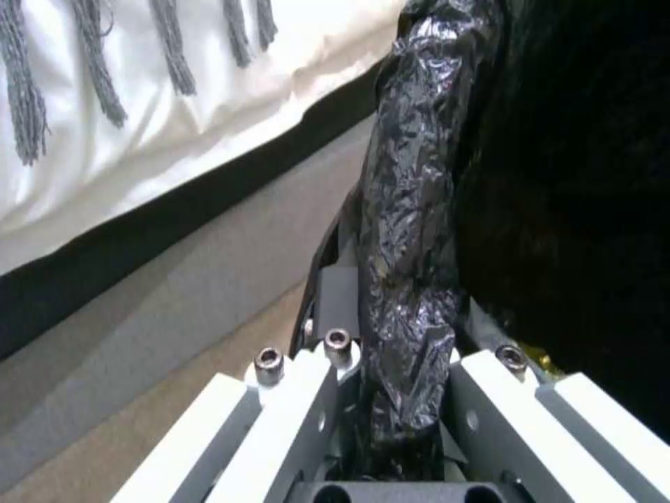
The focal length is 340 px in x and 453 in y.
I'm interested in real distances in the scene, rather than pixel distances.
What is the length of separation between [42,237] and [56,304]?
2.73 inches

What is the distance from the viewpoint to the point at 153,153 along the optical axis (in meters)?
0.308

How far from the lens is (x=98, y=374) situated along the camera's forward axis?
434mm

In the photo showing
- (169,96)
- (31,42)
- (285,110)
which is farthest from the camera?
(285,110)

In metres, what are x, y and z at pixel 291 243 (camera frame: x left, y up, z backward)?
(0.078, 0.013, -0.588)

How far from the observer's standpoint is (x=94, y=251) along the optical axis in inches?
12.81

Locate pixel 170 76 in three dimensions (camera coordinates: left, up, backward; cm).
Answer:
(13.6, 10.9, -27.8)

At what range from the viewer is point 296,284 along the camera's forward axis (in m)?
0.642

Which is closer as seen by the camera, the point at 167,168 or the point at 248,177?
the point at 167,168

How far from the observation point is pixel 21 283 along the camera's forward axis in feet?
0.945

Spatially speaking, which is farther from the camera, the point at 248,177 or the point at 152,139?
the point at 248,177

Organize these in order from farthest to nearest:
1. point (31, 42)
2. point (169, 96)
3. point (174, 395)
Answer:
point (174, 395), point (169, 96), point (31, 42)

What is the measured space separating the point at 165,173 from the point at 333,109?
0.305m

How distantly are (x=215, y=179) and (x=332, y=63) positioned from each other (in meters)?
0.196

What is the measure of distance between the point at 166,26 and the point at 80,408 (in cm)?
38.4

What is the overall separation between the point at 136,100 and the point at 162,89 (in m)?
0.022

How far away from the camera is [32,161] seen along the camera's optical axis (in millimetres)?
218

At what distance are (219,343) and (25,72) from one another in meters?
0.399

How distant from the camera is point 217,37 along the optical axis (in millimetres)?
296

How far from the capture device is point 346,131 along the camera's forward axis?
61.6 cm

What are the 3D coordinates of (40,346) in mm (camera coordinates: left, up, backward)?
(330, -77, -376)

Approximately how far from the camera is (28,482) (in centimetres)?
41.8

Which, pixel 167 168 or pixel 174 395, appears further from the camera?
pixel 174 395
